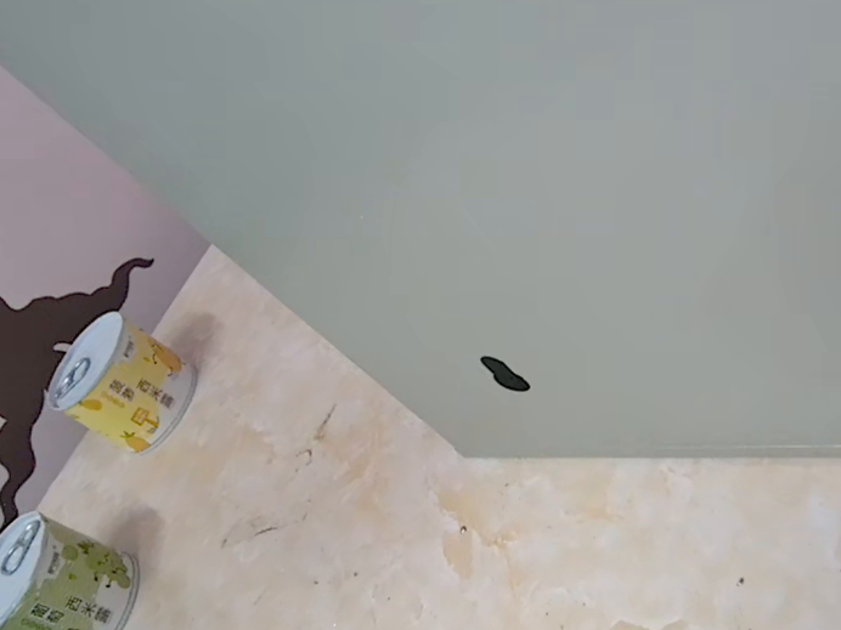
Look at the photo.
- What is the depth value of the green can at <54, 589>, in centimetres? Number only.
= 47.1
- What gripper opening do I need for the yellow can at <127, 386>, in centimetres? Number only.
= 9.1
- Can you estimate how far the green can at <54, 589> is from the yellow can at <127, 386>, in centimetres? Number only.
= 14.1
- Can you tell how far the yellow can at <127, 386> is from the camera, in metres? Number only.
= 0.555
